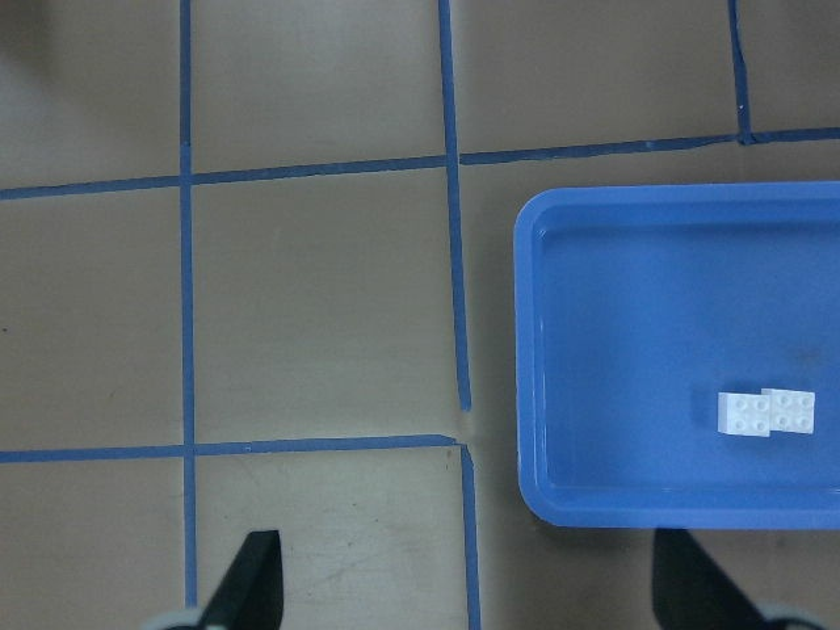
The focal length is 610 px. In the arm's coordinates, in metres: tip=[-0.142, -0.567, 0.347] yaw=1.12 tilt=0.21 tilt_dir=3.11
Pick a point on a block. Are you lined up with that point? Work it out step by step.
Block: pixel (742, 412)
Spot straight below the gripper: (475, 420)
Offset right in the image ≈ 0.208 m
Offset up in the image ≈ 0.007 m
Image right, in the arm's axes = (cos(yaw), sin(yaw)) = (cos(1.12), sin(1.12)) = (0.436, 0.900)
Image up, in the arm's axes = (-sin(yaw), cos(yaw)) = (-0.900, 0.436)
Move = offset right * image right + offset up * image up = 0.208 * (0.436, 0.900) + 0.007 * (-0.900, 0.436) = (0.084, 0.190) m
New position = tip + move = (-0.142, -0.567) + (0.084, 0.190) = (-0.058, -0.377) m
Length of the move = sqrt(0.084^2 + 0.190^2) = 0.208 m
Lined up (within 0.02 m)? 0.208 >= 0.02, so no
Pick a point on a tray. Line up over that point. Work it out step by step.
Tray: pixel (666, 295)
Spot straight below the gripper: (475, 420)
Offset right in the image ≈ 0.160 m
Offset up in the image ≈ 0.102 m
Image right, in the arm's axes = (cos(yaw), sin(yaw)) = (cos(1.12), sin(1.12)) = (0.436, 0.900)
Image up, in the arm's axes = (-sin(yaw), cos(yaw)) = (-0.900, 0.436)
Move = offset right * image right + offset up * image up = 0.160 * (0.436, 0.900) + 0.102 * (-0.900, 0.436) = (-0.022, 0.188) m
New position = tip + move = (-0.142, -0.567) + (-0.022, 0.188) = (-0.164, -0.379) m
Length of the move = sqrt((-0.022)^2 + 0.188^2) = 0.189 m
Lined up to begin with (within 0.02 m)? 0.189 >= 0.02, so no
